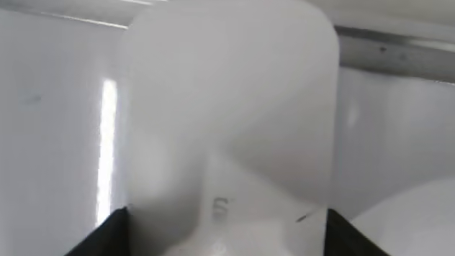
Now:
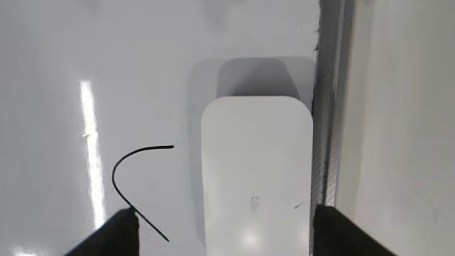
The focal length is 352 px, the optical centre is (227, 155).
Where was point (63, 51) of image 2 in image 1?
out of view
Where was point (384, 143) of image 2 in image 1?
out of view
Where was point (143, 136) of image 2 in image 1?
out of view
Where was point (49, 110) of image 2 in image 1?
out of view
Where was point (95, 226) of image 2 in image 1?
out of view
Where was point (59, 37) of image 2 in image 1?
out of view
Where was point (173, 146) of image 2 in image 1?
out of view
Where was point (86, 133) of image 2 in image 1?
out of view
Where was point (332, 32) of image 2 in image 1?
out of view
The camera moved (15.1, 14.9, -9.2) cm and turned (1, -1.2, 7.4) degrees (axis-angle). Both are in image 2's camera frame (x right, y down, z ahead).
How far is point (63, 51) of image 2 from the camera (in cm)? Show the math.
Same point in image 1: out of view, so can't triangulate
Depth ≈ 22.9 cm
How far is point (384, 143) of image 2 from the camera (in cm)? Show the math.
Same point in image 1: out of view, so can't triangulate
Depth ≈ 20.8 cm
